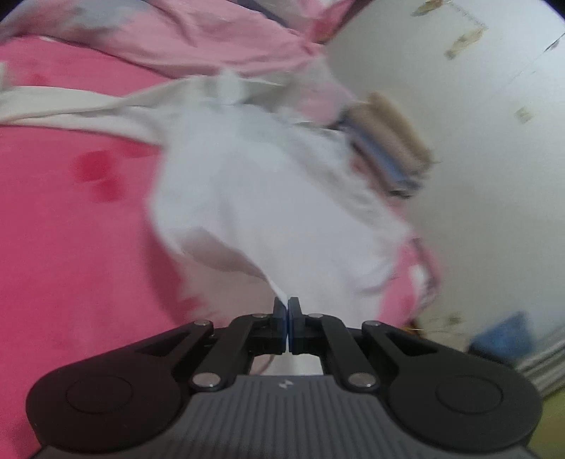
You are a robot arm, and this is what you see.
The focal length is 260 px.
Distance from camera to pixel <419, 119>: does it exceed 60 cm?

Yes.

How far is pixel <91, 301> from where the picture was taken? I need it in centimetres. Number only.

15.5

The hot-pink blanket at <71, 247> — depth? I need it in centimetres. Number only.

16.2

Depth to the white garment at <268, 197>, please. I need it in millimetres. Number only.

363

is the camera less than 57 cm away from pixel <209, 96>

Yes.

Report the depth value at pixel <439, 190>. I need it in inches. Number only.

53.1

